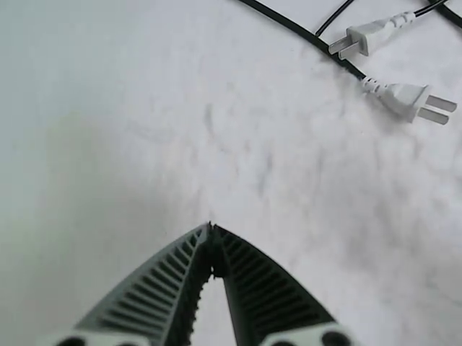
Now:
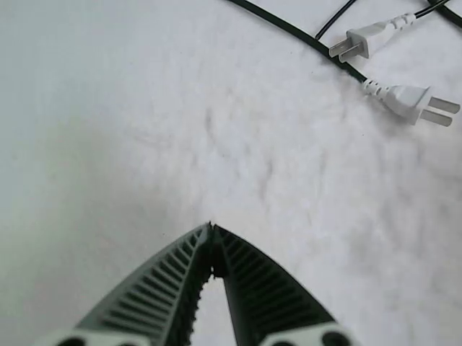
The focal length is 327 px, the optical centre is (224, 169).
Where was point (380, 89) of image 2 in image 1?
[379, 86]
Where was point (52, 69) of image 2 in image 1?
[53, 64]
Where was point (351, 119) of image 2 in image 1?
[350, 116]
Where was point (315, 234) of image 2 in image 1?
[312, 230]
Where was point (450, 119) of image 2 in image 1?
[447, 117]
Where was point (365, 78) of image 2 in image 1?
[364, 76]
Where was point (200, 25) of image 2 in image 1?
[201, 21]
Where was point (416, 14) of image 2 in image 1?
[415, 13]
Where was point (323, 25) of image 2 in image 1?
[324, 22]
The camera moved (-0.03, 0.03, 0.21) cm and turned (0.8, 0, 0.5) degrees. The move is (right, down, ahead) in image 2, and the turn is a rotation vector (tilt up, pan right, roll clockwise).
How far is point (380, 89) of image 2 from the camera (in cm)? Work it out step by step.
In image 1: (379, 86)
Lens distortion: small
With the camera's turn undone = (379, 86) rotated by (-0.8, 0, -0.5) degrees = (378, 90)
Shift in x = 378 - 380 = -2 px, too small to triangulate
Depth ≈ 17.6 cm
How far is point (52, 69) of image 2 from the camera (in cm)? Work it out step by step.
In image 1: (53, 64)
Lens distortion: small
With the camera's turn undone = (53, 64) rotated by (-0.8, 0, -0.5) degrees = (53, 71)
Shift in y = 71 - 69 = 2 px, too small to triangulate
Depth ≈ 21.3 cm
